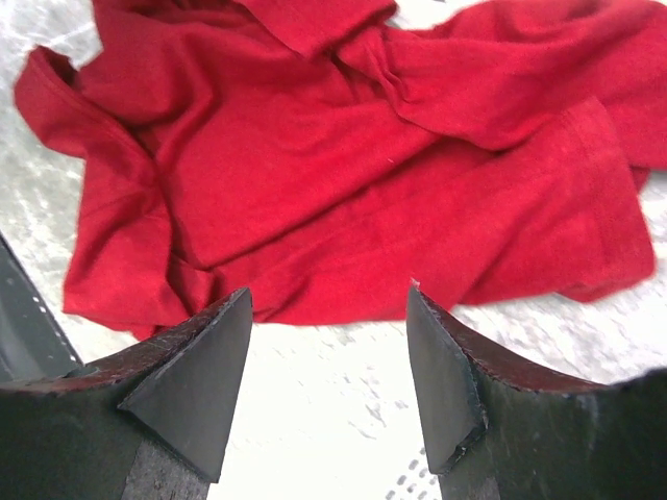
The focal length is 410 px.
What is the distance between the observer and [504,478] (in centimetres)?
6.4

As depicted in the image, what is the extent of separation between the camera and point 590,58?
25.9 centimetres

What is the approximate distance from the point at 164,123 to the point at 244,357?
0.859 ft

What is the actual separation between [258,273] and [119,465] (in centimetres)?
26.2

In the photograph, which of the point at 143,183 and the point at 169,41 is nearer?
the point at 169,41

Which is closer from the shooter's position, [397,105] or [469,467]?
[469,467]

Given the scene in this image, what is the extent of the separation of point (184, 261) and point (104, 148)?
0.343ft

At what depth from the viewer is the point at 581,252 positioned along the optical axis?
254 mm

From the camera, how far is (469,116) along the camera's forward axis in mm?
271

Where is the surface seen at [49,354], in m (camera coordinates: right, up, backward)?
(-0.265, -0.097, -0.368)

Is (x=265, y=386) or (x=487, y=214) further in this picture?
(x=265, y=386)

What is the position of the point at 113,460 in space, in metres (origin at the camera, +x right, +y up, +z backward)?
(-0.036, -0.033, -0.064)

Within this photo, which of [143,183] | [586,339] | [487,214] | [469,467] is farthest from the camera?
[143,183]

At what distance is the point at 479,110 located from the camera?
0.885 ft

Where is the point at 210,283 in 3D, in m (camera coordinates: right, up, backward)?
(-0.103, -0.028, -0.321)

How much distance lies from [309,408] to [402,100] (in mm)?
248

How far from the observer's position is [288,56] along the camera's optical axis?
28.9cm

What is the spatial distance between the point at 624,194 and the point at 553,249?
0.05 m

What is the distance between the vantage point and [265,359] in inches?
13.23

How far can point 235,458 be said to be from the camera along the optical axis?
0.35 m

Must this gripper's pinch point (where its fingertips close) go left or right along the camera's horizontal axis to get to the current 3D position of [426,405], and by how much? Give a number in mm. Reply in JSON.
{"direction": "right", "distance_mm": 28}

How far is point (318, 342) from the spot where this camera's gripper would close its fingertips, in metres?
0.19

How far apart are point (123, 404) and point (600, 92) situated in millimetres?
306

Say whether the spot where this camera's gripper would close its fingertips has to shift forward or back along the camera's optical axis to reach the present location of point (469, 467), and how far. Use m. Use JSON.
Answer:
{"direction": "back", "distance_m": 0.074}

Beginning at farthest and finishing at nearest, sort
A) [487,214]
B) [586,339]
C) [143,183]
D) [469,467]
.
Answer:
[143,183] → [586,339] → [487,214] → [469,467]

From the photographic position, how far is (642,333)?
288mm

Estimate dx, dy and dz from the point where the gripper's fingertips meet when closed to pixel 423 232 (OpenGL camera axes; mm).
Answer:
(64, 29, -147)
